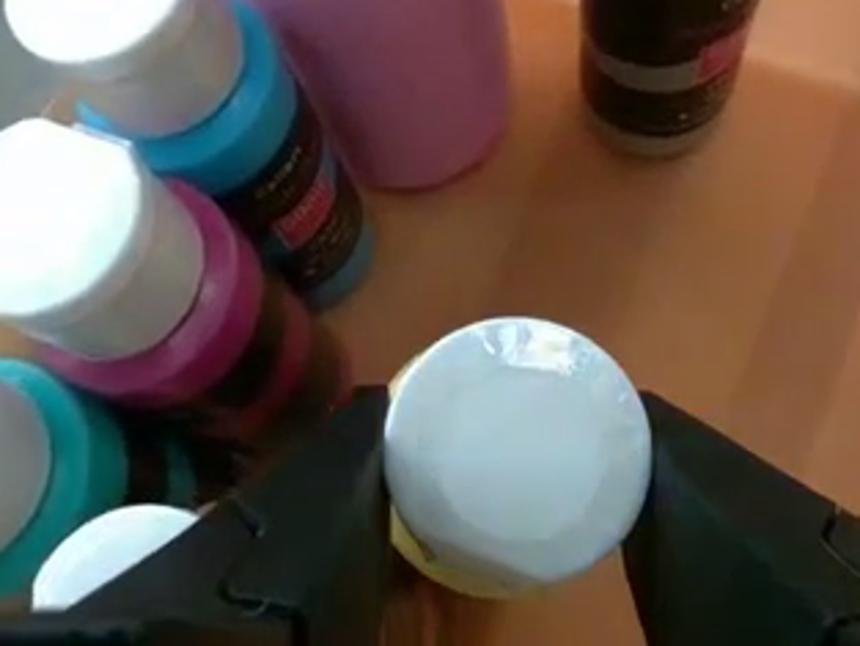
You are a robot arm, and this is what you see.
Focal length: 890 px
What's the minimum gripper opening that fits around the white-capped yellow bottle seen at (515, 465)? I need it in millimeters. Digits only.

27

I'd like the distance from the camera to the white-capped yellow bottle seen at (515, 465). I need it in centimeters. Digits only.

8.8

